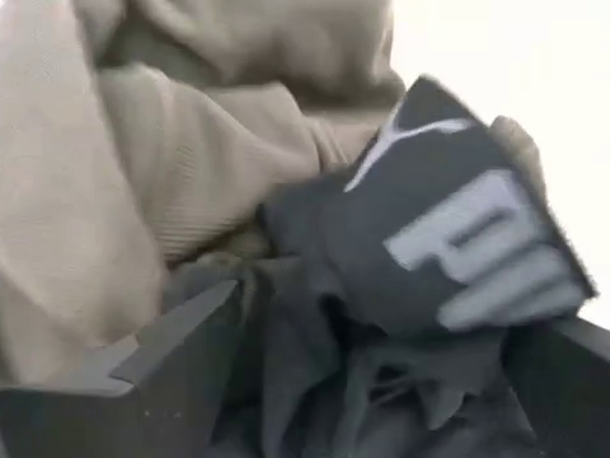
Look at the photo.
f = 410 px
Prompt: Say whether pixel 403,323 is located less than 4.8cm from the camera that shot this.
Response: nope

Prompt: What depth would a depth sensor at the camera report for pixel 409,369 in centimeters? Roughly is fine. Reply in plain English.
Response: Pixel 409,369 lies at roughly 9cm from the camera.

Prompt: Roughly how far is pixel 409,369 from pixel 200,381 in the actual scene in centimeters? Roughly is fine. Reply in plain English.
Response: Pixel 200,381 lies at a distance from pixel 409,369 of about 5cm.

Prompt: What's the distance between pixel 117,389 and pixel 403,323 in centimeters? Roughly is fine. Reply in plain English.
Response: Straight-line distance, pixel 117,389 to pixel 403,323: 6cm.

